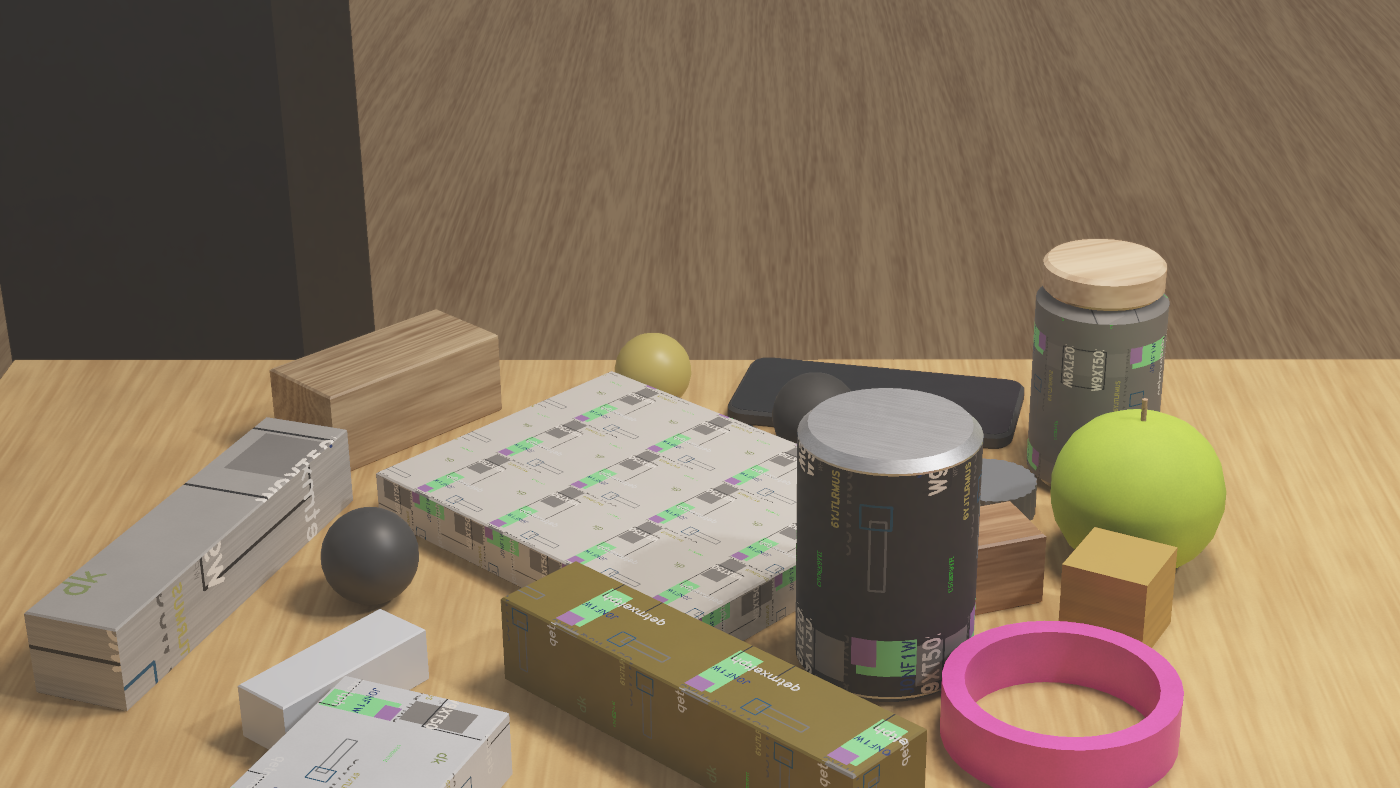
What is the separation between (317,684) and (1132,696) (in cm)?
32.6

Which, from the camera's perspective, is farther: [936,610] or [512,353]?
[512,353]

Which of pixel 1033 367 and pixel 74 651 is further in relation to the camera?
pixel 1033 367

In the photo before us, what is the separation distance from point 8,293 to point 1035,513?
4.740 ft

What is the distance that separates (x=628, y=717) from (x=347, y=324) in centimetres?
164.6

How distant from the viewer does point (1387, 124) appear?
3.76 meters

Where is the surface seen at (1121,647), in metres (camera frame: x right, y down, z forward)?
(0.169, 0.102, 0.888)

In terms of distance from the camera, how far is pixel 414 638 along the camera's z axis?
2.959 ft

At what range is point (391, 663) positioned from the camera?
895mm

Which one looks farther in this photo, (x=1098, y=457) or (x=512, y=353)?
(x=512, y=353)

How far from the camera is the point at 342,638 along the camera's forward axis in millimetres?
899

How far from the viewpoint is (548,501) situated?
1006 millimetres

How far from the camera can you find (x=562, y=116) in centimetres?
385.1

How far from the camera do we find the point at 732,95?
12.959 ft

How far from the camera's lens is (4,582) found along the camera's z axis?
3.260 ft

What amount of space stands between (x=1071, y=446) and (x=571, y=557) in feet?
0.74

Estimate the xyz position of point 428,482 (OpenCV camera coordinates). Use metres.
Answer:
(-0.126, 0.041, 1.025)

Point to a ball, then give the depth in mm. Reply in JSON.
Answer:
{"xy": [369, 555], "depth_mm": 947}
